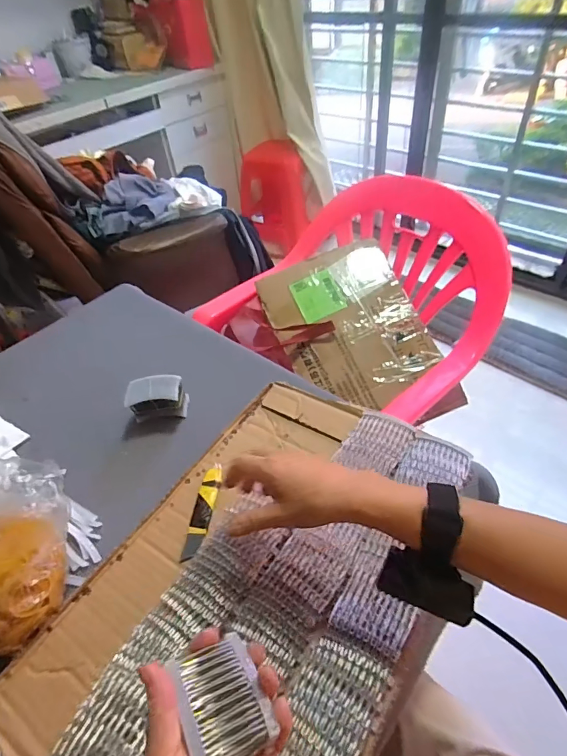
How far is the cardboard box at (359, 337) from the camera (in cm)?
92.4
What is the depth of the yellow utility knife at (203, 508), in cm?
46.9
